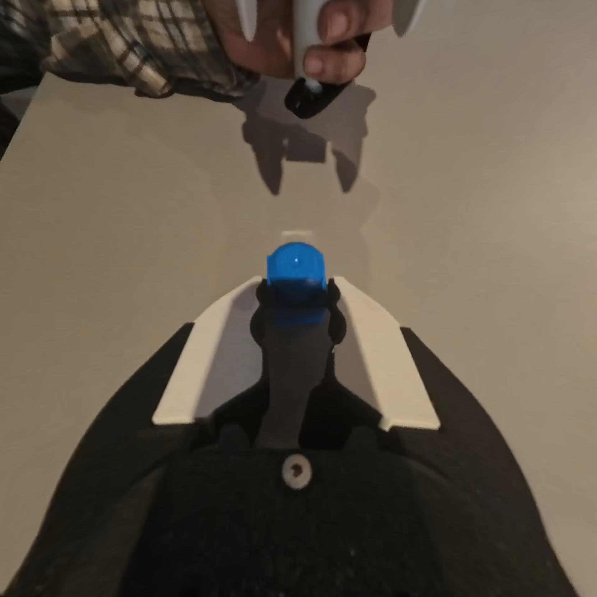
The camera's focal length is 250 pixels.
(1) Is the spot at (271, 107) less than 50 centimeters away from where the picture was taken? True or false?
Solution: true
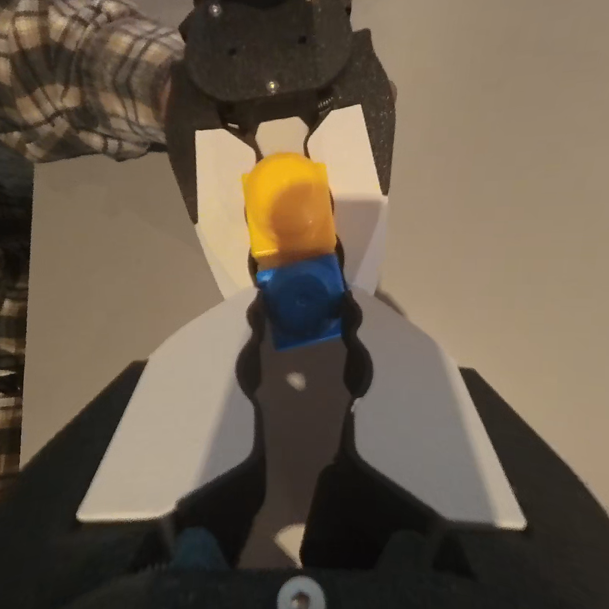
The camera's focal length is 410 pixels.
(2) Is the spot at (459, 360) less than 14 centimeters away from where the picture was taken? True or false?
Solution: false
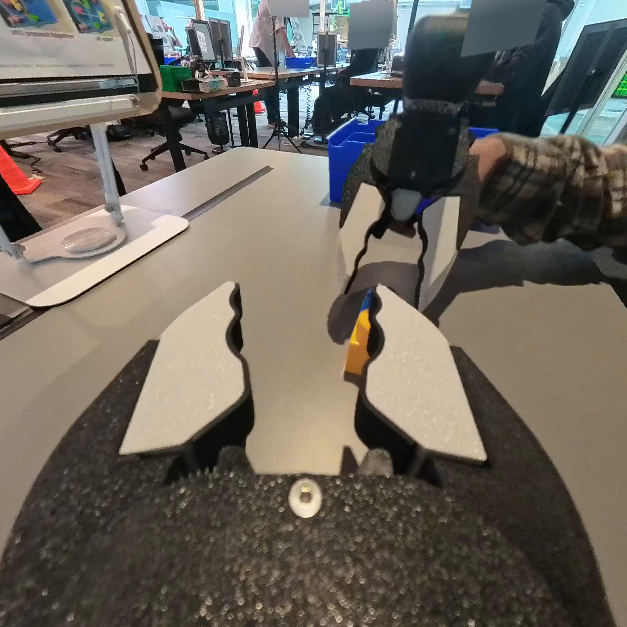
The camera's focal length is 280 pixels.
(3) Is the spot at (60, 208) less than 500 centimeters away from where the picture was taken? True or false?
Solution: true
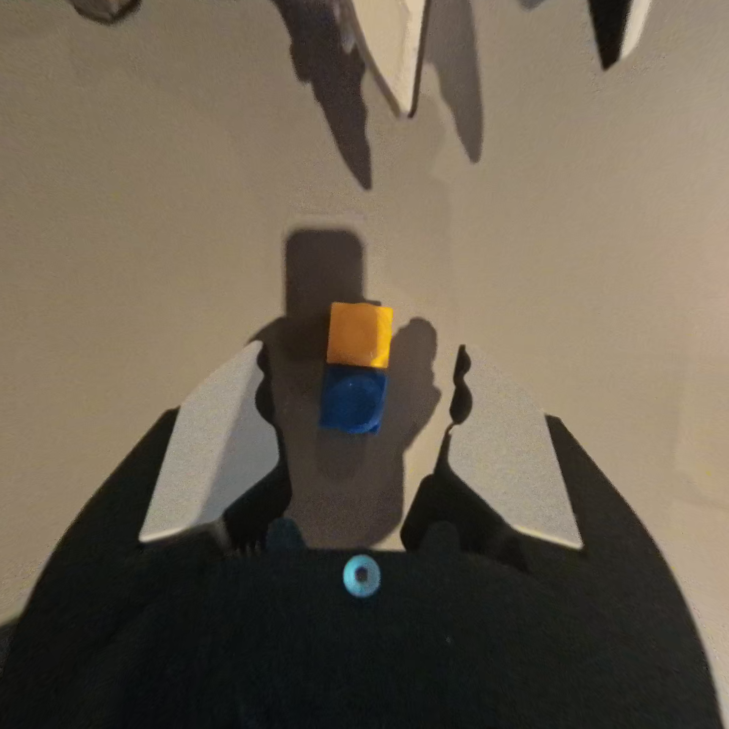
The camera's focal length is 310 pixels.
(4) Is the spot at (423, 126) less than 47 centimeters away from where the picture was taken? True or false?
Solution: true
